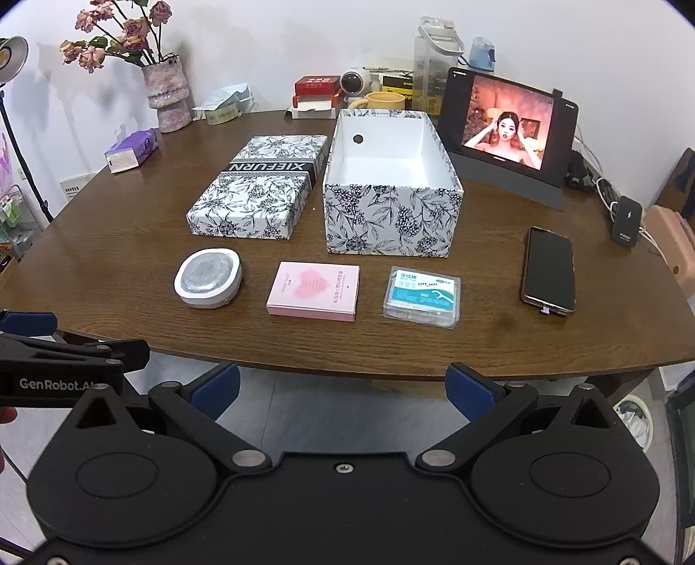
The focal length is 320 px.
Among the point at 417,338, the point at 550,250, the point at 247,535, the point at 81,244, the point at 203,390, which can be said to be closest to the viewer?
the point at 247,535

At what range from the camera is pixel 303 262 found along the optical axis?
39.0cm

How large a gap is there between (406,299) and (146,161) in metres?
0.716

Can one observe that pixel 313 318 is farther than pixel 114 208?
No

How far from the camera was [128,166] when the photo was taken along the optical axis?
627 millimetres

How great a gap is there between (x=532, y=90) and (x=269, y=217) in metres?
0.553

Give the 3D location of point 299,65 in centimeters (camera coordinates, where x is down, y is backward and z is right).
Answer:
(-60.4, -71.2, -10.4)

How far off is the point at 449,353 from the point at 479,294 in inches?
3.61

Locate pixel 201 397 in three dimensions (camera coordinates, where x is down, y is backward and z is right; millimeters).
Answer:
(33, -89, -42)

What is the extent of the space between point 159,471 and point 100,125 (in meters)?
1.359

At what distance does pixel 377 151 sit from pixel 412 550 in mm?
589

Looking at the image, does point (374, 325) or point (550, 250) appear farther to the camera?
point (550, 250)

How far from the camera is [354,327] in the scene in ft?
1.069

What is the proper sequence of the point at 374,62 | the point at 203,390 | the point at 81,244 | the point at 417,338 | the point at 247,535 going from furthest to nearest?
the point at 374,62, the point at 81,244, the point at 417,338, the point at 203,390, the point at 247,535

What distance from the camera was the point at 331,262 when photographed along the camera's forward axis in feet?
1.269

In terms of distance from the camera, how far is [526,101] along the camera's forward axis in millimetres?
468

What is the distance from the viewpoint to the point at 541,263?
35.7cm

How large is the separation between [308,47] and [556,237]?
74.5cm

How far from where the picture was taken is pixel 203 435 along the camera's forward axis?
6.2cm

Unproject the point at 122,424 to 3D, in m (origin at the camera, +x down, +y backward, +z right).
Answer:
(0.031, -0.058, -0.050)

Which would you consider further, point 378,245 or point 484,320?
point 378,245

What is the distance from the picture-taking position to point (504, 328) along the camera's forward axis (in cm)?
31.5

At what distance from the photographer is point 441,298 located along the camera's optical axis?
0.313m
